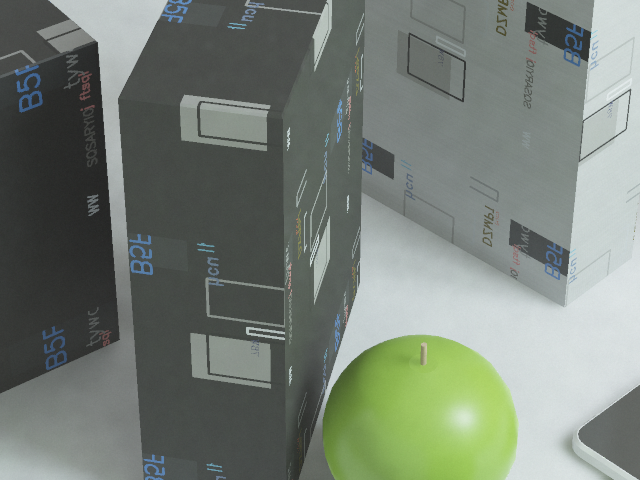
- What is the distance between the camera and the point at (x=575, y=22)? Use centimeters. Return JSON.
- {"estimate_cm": 91.8}
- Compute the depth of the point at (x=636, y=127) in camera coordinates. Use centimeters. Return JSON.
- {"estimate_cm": 98.3}
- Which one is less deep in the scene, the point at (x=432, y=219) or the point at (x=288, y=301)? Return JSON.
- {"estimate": "point at (x=288, y=301)"}
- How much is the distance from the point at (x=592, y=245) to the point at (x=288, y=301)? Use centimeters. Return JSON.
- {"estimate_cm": 22.1}
